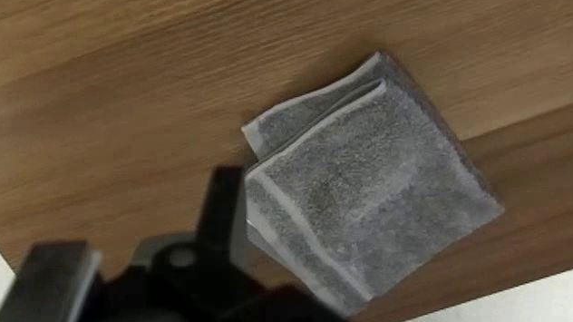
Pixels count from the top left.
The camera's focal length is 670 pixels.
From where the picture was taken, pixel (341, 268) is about 21.6 inches away.
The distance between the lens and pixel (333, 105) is 19.7 inches.
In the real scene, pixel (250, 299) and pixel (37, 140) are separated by 18.7 inches, point to point.
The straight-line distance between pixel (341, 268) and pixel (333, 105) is 5.4 inches.
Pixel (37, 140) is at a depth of 21.0 inches.
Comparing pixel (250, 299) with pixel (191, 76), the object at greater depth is pixel (191, 76).
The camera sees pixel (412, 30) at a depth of 18.8 inches.
